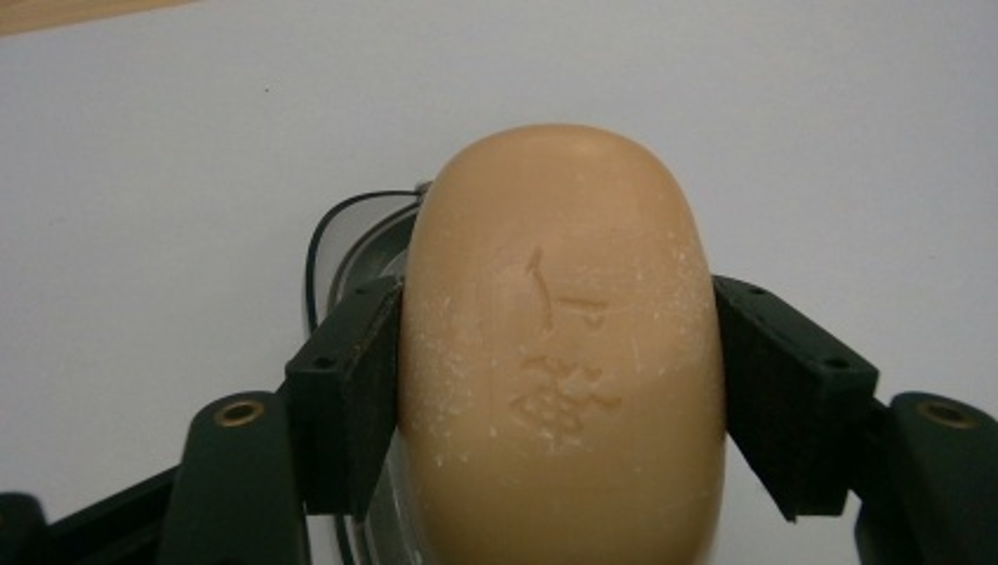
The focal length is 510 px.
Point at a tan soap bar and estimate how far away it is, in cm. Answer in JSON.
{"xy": [563, 382], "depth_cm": 7.4}
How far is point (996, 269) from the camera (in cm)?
20.2
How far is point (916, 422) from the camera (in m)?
0.062
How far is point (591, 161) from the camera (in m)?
0.089
